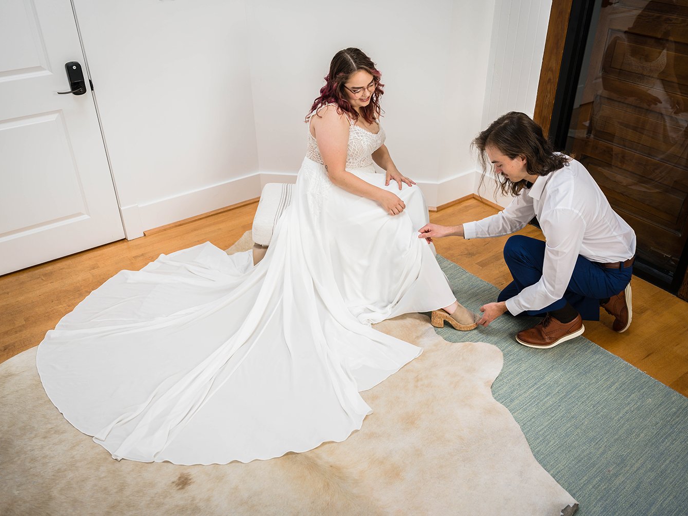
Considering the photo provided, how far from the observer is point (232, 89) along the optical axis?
3.64 m

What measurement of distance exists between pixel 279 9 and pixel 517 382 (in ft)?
8.33

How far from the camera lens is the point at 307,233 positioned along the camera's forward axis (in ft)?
8.68

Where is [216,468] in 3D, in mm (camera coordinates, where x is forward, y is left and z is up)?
(2059, 467, -769)

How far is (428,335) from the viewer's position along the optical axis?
269 cm

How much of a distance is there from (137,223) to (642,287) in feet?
9.95

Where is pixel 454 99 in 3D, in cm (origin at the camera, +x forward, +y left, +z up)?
(356, -71, 101)

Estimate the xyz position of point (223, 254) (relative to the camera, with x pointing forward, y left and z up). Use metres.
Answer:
(3.30, 0.71, 0.02)

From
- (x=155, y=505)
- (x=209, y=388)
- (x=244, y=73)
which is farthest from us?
(x=244, y=73)

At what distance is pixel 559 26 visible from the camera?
3.14 metres

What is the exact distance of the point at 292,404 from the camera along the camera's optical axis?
2246 mm

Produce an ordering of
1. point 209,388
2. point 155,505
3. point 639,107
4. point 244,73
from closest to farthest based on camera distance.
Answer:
point 155,505, point 209,388, point 639,107, point 244,73

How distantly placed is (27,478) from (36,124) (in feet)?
6.15

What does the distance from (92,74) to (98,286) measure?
3.82ft

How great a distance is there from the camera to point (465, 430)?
2.19 m

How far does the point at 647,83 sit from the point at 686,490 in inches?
78.1

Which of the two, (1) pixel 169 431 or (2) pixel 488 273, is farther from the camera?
(2) pixel 488 273

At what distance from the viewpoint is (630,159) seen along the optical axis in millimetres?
3105

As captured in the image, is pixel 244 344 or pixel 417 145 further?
pixel 417 145

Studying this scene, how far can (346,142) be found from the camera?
2588mm

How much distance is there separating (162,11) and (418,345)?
2.36 m

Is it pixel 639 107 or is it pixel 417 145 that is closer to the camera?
pixel 639 107

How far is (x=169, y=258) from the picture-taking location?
3294 millimetres
